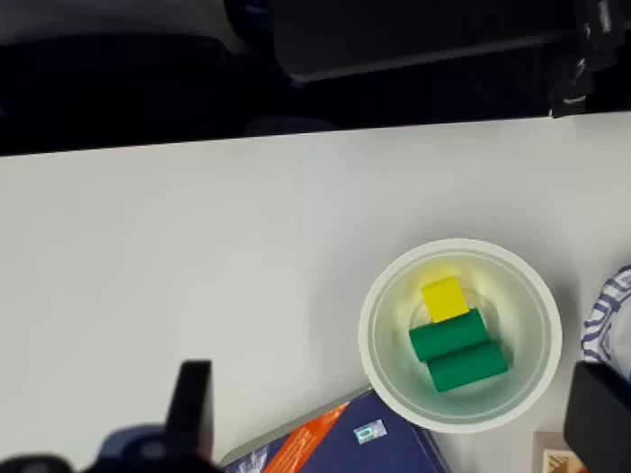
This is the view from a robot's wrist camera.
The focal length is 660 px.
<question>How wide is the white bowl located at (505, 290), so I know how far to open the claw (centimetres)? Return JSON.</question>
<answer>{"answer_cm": 15.5}</answer>
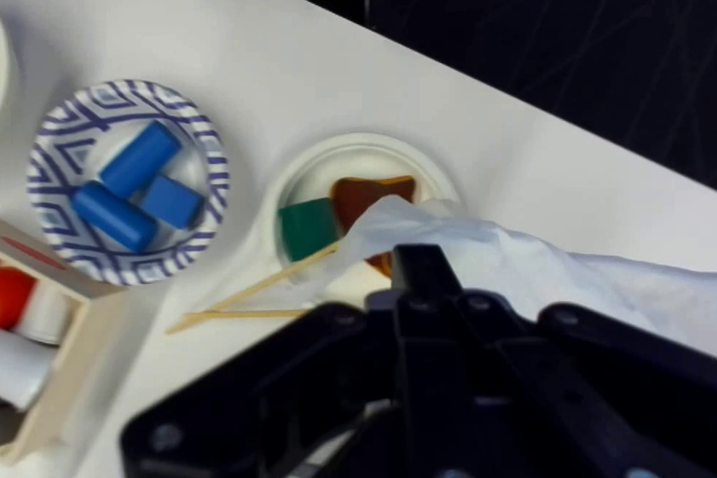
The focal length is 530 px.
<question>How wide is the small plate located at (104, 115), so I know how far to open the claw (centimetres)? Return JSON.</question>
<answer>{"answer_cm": 15.2}</answer>
